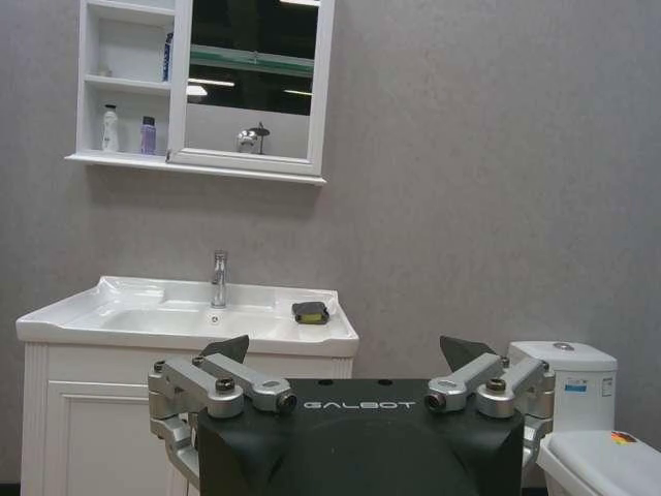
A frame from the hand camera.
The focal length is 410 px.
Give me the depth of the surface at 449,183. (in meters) 1.2
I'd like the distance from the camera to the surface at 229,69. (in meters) 1.2
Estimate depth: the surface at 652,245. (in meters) 1.3
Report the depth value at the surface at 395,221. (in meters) 1.3
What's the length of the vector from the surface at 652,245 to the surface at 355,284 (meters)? 1.0
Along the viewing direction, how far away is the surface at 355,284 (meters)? 1.3
